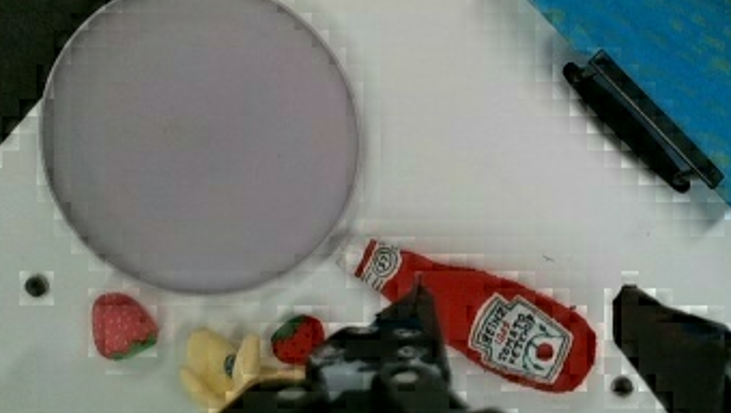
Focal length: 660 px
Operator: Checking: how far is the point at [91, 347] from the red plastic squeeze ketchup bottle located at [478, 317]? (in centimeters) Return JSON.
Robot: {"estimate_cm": 30.6}
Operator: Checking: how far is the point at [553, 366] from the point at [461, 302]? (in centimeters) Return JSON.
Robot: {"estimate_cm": 8.3}
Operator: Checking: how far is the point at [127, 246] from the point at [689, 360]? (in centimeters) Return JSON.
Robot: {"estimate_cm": 43.7}
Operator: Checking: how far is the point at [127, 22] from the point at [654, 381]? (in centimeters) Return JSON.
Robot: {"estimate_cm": 44.8}
